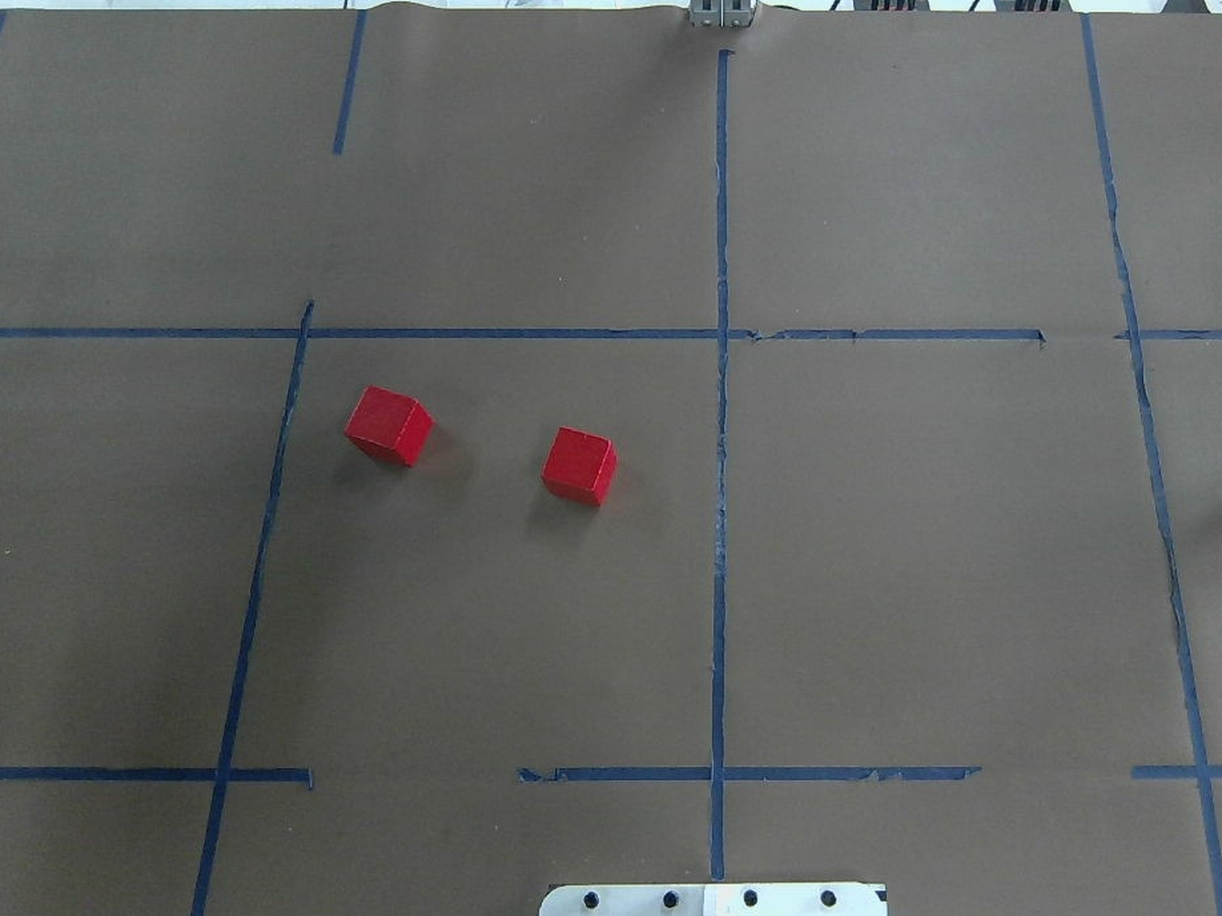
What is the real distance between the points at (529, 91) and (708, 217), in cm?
24.9
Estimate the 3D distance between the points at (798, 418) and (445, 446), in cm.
32.6
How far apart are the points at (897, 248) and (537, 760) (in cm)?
58.5
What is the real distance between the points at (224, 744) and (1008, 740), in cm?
64.2
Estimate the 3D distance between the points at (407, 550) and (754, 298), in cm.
39.7
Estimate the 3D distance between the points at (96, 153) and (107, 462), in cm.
35.5
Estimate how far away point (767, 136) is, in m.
0.984
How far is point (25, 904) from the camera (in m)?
0.714
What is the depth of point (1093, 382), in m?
0.888
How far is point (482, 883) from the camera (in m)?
0.728
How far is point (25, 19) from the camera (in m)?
1.028
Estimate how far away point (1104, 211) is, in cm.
94.7
